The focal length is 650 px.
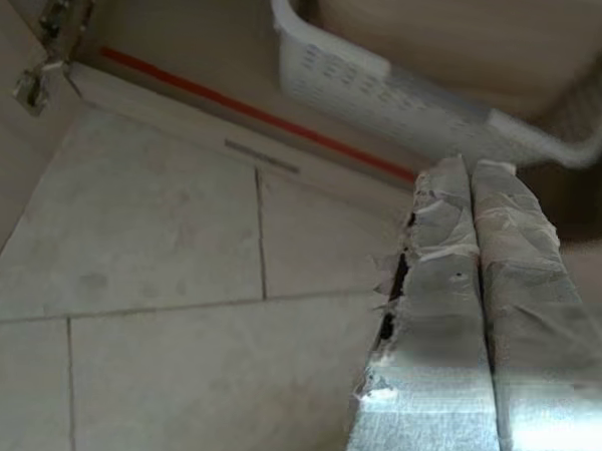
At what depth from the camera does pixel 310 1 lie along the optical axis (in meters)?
0.467

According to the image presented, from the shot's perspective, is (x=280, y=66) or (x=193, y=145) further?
(x=193, y=145)

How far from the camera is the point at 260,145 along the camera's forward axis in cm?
58.9

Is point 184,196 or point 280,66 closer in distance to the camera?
point 280,66

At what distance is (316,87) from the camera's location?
1.777 ft

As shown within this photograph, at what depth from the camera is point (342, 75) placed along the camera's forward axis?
48.4 centimetres

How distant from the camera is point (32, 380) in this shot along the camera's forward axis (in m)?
0.654

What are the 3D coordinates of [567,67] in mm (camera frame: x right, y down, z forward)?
(191, -114, 447)

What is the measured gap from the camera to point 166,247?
2.224 feet

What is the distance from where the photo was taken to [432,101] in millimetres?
464

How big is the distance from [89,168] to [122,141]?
0.040 m

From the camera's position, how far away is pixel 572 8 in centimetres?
37.0

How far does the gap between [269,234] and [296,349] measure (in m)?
0.122

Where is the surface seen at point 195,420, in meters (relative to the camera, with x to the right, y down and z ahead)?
(-0.100, 0.191, 0.667)

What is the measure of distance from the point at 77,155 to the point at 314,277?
0.258 meters

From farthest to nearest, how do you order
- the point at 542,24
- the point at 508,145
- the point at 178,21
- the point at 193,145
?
the point at 193,145 → the point at 178,21 → the point at 508,145 → the point at 542,24

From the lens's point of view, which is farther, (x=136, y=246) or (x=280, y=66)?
(x=136, y=246)

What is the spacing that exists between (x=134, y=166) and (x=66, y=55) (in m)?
0.173

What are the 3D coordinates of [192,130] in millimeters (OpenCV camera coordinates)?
(-93, -84, 604)

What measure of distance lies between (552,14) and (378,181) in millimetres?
249

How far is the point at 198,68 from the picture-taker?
60.7 cm

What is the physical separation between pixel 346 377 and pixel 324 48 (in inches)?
14.82

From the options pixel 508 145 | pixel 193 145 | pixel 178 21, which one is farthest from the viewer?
pixel 193 145
